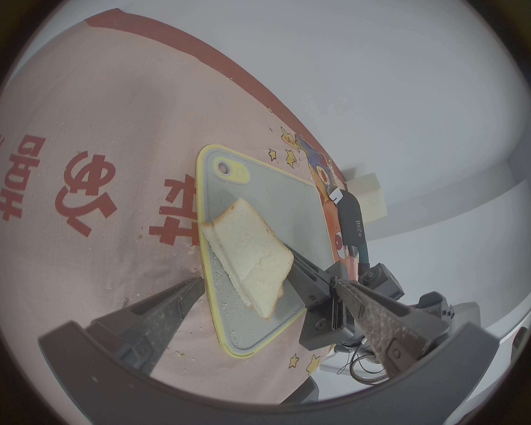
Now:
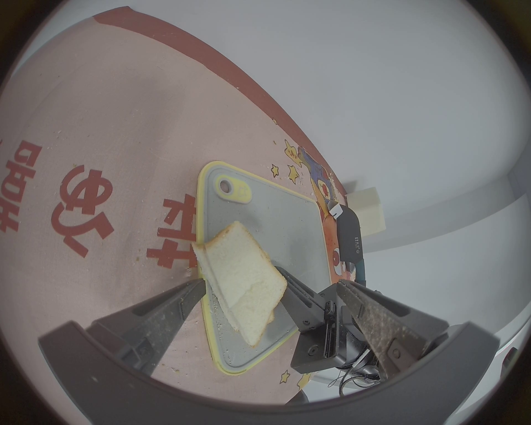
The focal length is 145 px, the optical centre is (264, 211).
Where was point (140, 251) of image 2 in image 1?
[142, 229]
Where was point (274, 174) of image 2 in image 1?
[271, 158]
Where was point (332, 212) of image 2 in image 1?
[332, 196]
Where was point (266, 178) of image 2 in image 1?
[264, 161]
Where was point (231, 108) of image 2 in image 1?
[226, 97]
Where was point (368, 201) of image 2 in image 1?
[368, 186]
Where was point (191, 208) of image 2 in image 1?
[191, 188]
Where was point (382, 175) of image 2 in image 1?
[380, 161]
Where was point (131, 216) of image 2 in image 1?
[134, 196]
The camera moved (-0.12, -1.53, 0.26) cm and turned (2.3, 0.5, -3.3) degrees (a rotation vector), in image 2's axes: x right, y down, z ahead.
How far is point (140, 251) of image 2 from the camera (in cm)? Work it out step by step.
Same point in image 1: (142, 229)
Lens distortion: too large to triangulate
Estimated depth ≈ 7.2 cm
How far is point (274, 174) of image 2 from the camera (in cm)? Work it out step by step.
Same point in image 1: (271, 158)
Lens distortion: small
With the camera's turn undone = (271, 158) rotated by (-2.3, -0.5, 3.3) degrees = (272, 165)
Shift in y = 165 - 174 = -9 px, too small to triangulate
Estimated depth ≈ 21.0 cm
